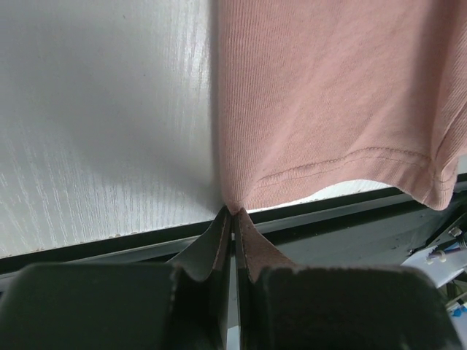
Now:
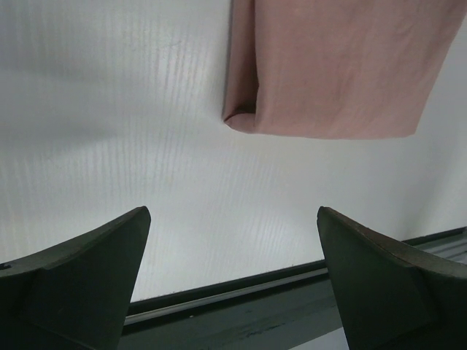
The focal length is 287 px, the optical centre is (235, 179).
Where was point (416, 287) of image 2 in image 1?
on the gripper
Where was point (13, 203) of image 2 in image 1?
out of view
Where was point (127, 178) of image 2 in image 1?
out of view
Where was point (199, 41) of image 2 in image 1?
out of view
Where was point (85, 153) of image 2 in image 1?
out of view
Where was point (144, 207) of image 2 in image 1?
on the gripper
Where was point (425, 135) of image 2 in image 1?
out of view
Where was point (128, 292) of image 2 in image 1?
on the gripper
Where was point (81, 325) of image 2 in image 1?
on the gripper
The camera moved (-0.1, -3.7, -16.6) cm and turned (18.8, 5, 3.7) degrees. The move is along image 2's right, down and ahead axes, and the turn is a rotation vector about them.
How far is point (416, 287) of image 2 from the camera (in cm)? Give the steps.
Match in image 1: it moves with the camera, so can't triangulate
Depth ≈ 6.8 cm
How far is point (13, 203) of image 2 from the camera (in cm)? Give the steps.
Match in image 1: out of view, so can't triangulate
Depth ≈ 17.7 cm
